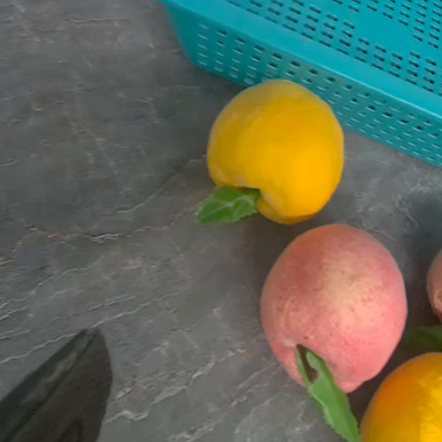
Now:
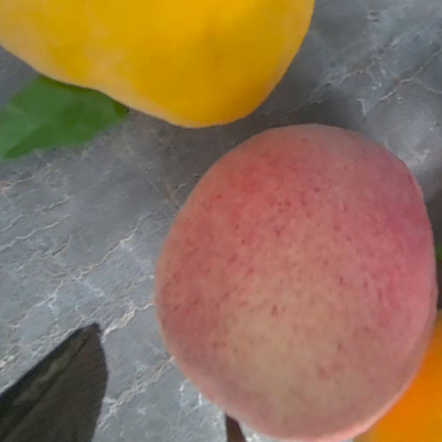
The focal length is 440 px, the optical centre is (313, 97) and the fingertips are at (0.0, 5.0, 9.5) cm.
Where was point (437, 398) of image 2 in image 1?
[411, 373]
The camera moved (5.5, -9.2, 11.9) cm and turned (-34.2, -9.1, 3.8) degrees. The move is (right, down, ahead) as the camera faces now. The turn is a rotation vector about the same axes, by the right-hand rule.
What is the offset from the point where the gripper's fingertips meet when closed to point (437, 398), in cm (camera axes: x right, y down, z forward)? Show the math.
In image 1: (411, 373)
Lens distortion: small
With the camera's turn undone = (411, 373) rotated by (34.2, 9.1, -3.8) degrees = (476, 77)
Shift in y = 77 - 398 = -321 px
Pixels from centre = 77 - 97 = -20 px
Depth = (focal length · move down - pixels from centre · move ahead) / shift = (440 · (-9.2) - (-20) · 11.9) / (-321) = (-4048 - (-238)) / (-321) = -3810 / (-321) = 11.9 cm
Right of the camera ≈ 3.3 cm
Down from the camera ≈ 7.6 cm
From the fingertips = (right, down, depth) - fingertips = (3.3, 7.6, 11.9) - (0.0, 5.0, 9.5) = (3.3, 2.6, 2.4) cm
Is that point where the fingertips would close? no
